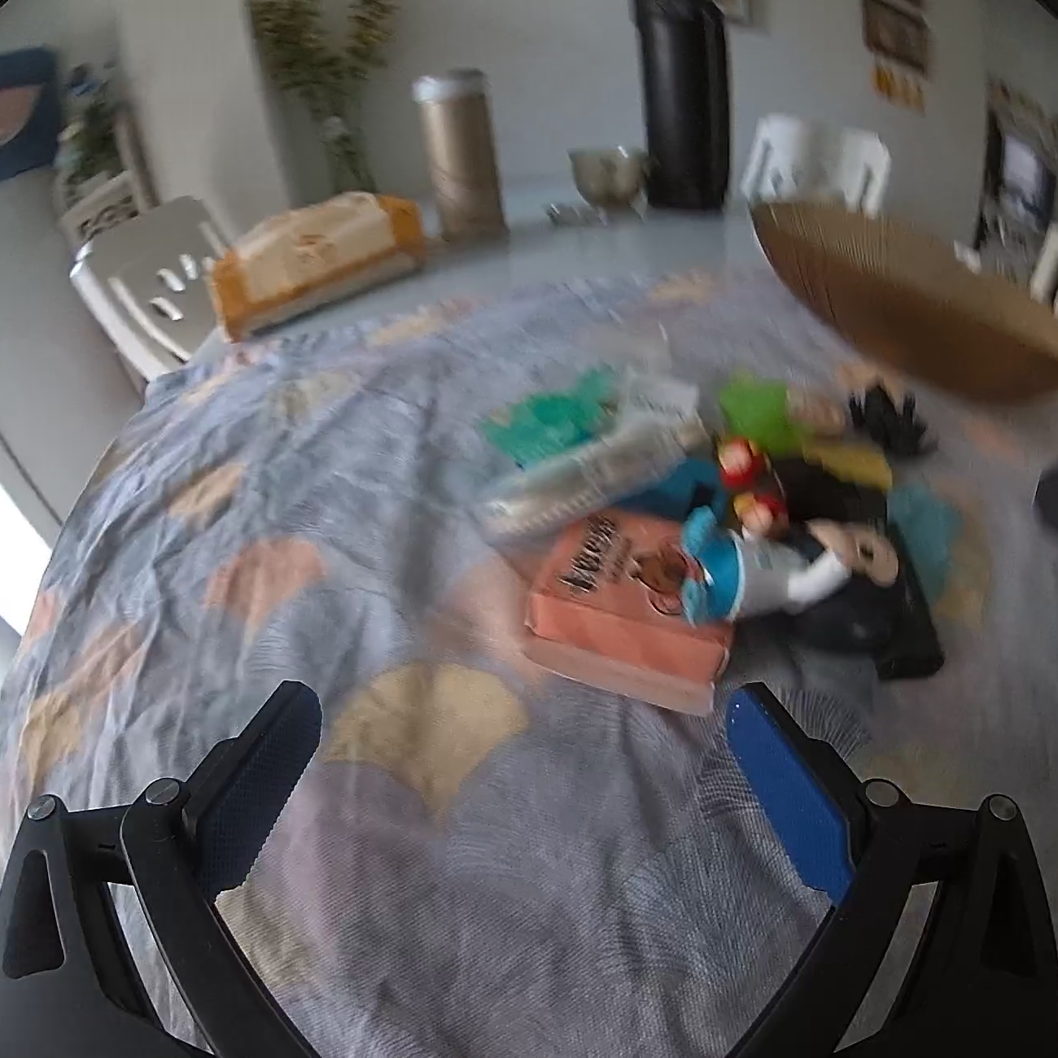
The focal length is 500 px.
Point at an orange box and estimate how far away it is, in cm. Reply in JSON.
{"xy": [622, 627], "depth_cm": 12.5}
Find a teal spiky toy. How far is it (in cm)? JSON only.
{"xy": [549, 416], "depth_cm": 17.6}
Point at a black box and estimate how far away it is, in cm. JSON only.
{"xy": [907, 627], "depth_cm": 11.7}
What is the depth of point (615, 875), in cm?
9.9
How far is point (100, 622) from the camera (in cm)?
16.6
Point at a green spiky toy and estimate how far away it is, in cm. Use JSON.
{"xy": [757, 412], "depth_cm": 15.4}
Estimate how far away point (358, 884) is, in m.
0.100
